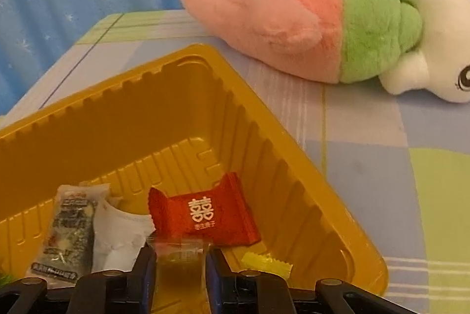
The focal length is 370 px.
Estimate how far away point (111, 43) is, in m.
0.474
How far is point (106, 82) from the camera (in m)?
0.263
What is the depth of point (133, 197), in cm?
27.3
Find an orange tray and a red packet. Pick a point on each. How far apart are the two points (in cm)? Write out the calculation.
Orange tray: pixel (175, 122), depth ≈ 28.5 cm
Red packet: pixel (216, 216), depth ≈ 21.8 cm
Difference across the image ≈ 6.8 cm
Depth difference = 28.5 − 21.8 = 6.7 cm
Total distance = √(difference across the image² + depth difference²) = √(6.8² + 6.7²) = 9.5 cm
